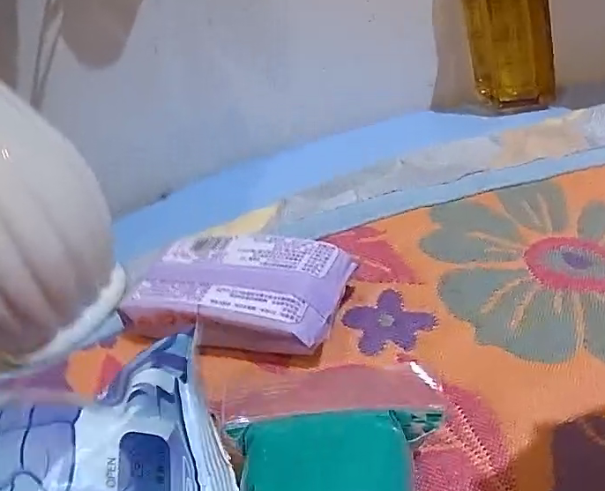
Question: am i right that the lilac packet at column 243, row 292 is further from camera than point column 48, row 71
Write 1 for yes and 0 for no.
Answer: 0

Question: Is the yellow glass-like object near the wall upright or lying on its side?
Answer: Upright.

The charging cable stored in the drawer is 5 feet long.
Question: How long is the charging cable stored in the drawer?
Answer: The charging cable is 5 feet long.

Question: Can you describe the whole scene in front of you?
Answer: Several small packets, including a purple one, a blue and white one and a green item in clear plastic, lie on an orange cloth with a floral pattern. A ribbed white object is at the left edge, and a yellow, glass-like object stands near a pale wall at the back.

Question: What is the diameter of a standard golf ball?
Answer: A standard golf ball is about 43 millimetres (1.68 inches) in diameter.

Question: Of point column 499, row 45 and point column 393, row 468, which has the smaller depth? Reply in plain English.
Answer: The closer one is point column 393, row 468.

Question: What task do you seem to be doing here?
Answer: I seem to be handling or sorting small packaged items on a cloth-covered table, though the exact task isn't clear.

